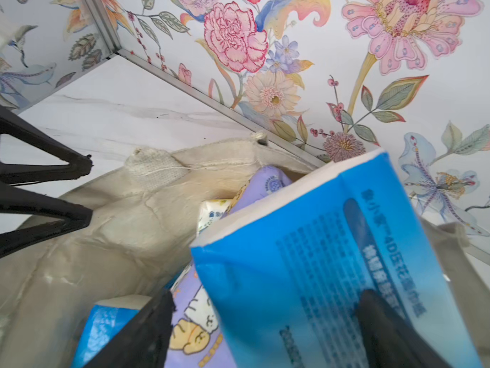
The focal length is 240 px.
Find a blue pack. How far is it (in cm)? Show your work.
Location: (300, 261)
Endpoints: (231, 353), (439, 265)
Size in the image = √((439 - 231)² + (353 - 265)²) = 226 px
Physical size ≈ 8.2 cm
Depth = focal length · physical size / size in the image = 240 · 8.2 / 226 = 8.7 cm
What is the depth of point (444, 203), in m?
0.454
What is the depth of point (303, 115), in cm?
49.8
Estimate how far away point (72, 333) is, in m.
0.179
